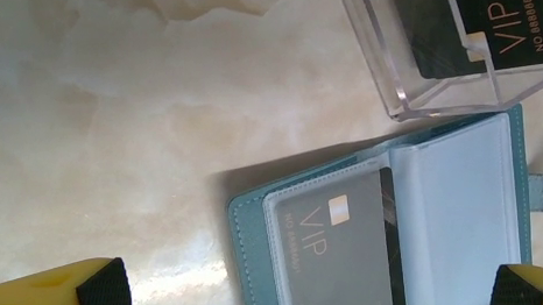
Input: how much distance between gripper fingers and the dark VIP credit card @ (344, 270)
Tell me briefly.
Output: It measures 98 millimetres.
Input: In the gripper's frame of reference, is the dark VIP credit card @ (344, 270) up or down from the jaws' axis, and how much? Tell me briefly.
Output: Go 66 millimetres down.
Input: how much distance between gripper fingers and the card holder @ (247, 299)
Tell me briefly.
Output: It measures 84 millimetres.
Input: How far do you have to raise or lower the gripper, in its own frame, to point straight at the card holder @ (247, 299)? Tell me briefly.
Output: Go 62 millimetres down.
